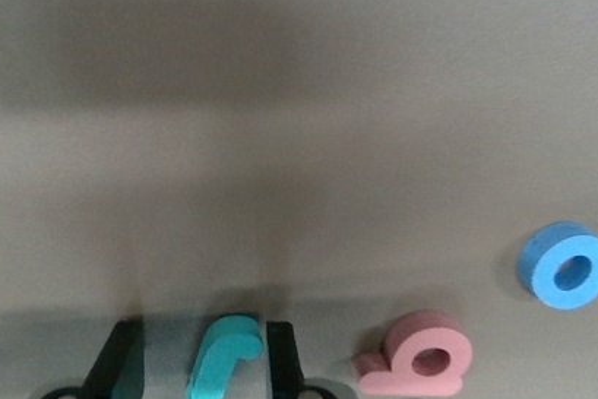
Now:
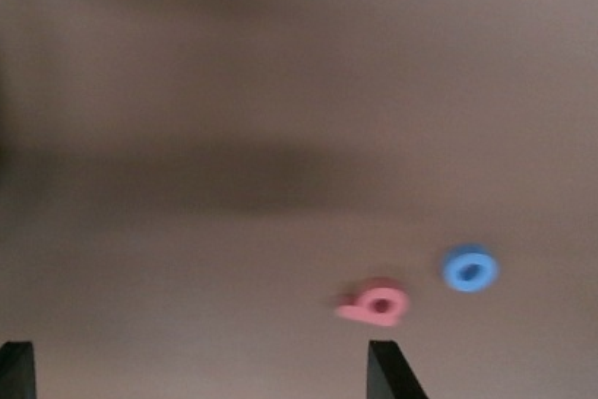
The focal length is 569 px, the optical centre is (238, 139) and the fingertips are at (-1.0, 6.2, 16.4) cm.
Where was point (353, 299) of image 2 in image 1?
[384, 359]
